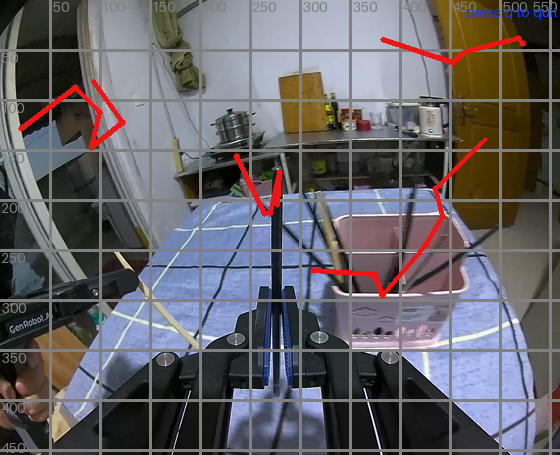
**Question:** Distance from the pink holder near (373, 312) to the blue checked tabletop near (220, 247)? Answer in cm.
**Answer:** 38.4 cm

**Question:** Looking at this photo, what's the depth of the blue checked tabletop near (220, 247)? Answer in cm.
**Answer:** 50.8 cm

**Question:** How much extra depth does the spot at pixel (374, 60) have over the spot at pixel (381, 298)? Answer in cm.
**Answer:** 98.1 cm

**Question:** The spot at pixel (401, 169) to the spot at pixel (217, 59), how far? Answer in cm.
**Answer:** 158.5 cm

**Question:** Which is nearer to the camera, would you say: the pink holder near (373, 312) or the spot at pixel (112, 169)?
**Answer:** the pink holder near (373, 312)

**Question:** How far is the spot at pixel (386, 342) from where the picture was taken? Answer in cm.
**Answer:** 23.5 cm

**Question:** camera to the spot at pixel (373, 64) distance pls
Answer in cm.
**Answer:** 118.7 cm

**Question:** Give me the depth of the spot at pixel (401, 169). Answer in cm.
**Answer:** 139.9 cm

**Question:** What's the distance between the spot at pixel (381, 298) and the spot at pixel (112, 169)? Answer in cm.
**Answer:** 152.6 cm

